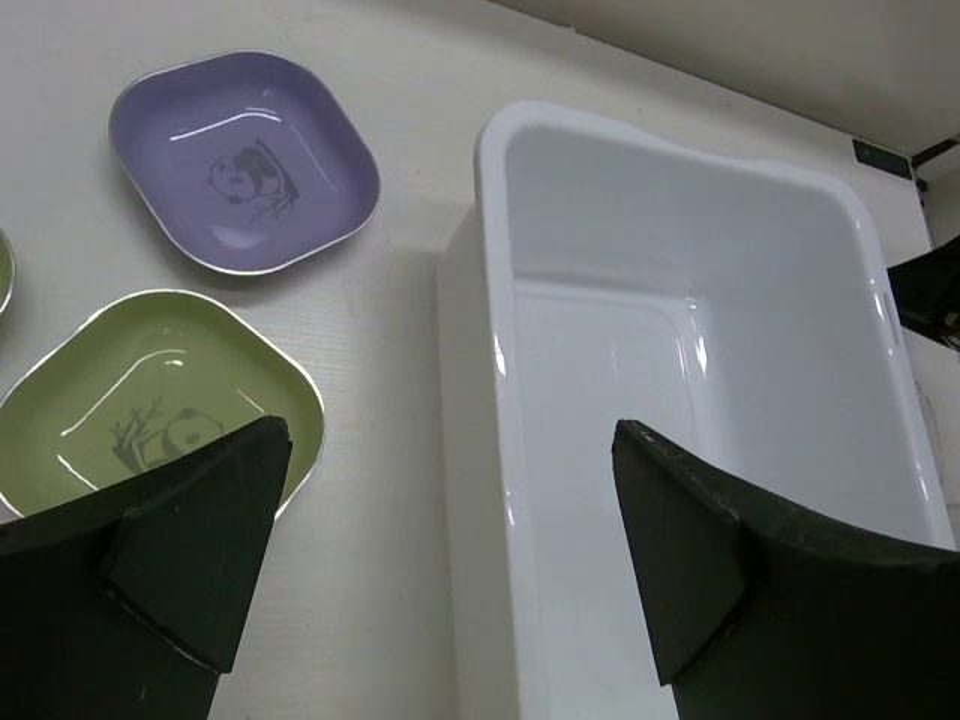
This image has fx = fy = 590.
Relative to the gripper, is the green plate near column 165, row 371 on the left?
Yes
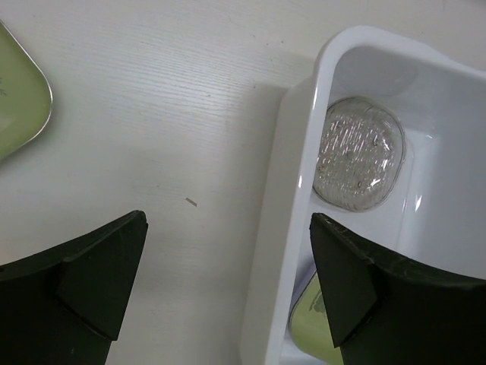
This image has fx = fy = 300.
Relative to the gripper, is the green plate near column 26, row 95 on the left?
Yes
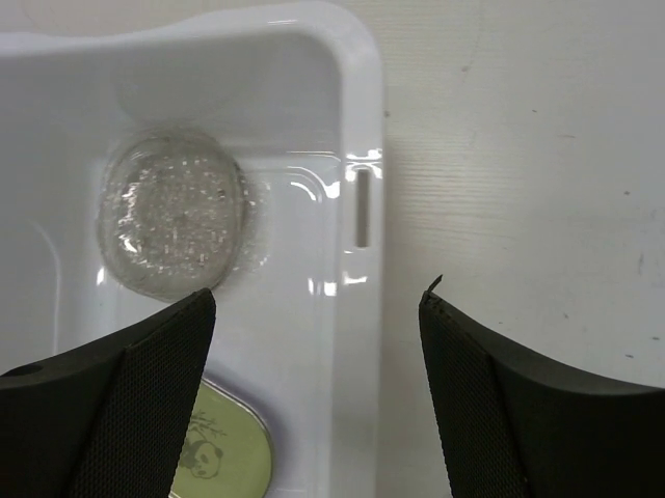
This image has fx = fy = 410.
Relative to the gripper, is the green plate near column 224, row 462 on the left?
Yes
